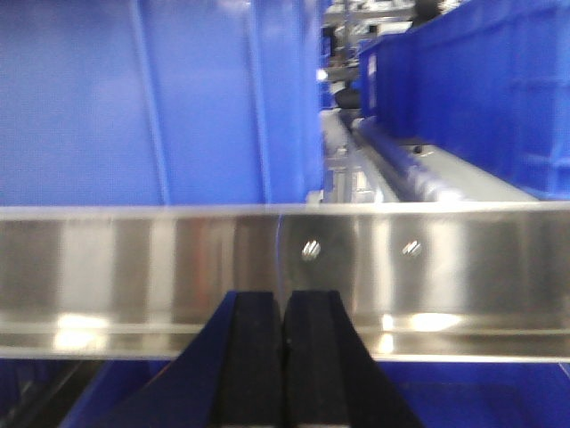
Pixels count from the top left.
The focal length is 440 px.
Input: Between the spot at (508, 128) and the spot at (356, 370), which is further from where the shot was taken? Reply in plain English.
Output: the spot at (508, 128)
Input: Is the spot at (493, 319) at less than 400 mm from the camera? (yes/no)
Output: yes
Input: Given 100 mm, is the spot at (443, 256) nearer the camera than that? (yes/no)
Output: no
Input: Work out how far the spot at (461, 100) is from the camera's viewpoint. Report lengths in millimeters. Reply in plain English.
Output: Its depth is about 448 mm.
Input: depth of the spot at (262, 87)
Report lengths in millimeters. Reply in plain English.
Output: About 256 mm.
